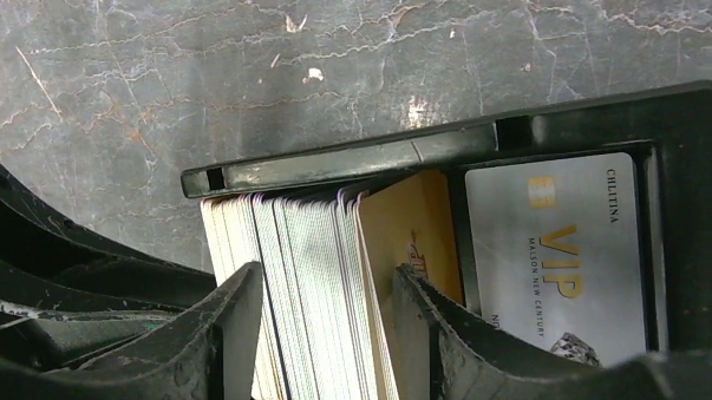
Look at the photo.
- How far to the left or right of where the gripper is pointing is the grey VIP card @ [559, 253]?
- 8.3 centimetres right
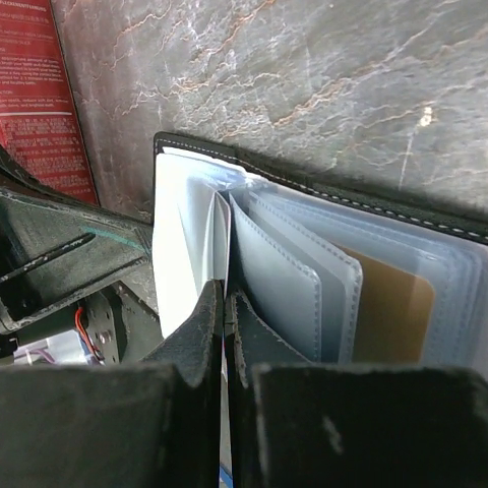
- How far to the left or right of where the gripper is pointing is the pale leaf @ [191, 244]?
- 1.3 centimetres left
